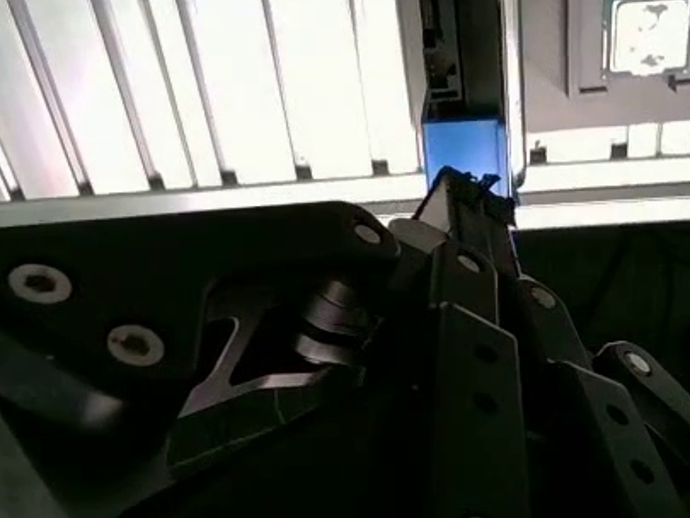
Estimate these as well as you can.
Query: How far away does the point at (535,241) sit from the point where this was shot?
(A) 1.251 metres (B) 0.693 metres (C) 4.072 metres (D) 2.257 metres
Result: A
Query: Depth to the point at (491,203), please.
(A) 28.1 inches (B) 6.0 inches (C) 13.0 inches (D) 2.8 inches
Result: B
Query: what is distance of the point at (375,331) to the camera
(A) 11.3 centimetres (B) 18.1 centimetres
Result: A
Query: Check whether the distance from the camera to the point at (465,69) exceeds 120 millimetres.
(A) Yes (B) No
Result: A
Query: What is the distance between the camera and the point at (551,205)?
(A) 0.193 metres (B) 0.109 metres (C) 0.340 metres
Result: C
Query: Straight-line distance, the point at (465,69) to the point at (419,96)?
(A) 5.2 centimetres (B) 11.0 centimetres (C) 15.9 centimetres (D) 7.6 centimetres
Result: C
